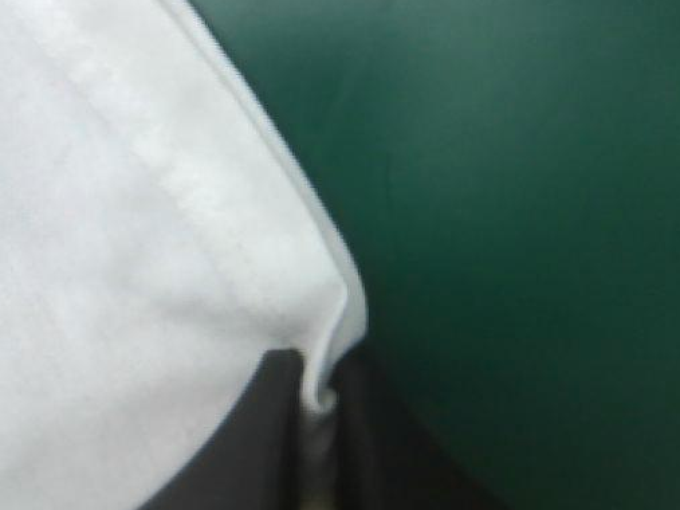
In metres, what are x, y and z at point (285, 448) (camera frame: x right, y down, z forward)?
(-0.007, 0.025, 0.087)

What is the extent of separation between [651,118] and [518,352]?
43mm

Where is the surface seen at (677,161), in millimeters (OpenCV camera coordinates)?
(53, -15, 107)

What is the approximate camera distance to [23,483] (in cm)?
12.5

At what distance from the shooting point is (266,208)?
4.19 inches

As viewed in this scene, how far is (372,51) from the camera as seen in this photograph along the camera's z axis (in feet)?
0.326

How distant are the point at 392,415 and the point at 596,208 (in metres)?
0.048

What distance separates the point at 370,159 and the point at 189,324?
4.2 cm

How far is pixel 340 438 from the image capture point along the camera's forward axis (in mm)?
103

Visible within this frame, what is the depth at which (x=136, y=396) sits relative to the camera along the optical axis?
11.9cm

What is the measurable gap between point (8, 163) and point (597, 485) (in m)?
0.116

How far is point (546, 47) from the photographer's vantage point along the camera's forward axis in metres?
0.101

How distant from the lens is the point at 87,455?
0.405ft

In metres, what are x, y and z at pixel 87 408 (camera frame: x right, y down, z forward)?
(-0.045, 0.028, 0.120)

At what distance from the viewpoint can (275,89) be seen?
100 mm

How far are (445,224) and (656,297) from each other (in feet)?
0.124

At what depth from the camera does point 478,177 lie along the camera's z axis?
0.106m
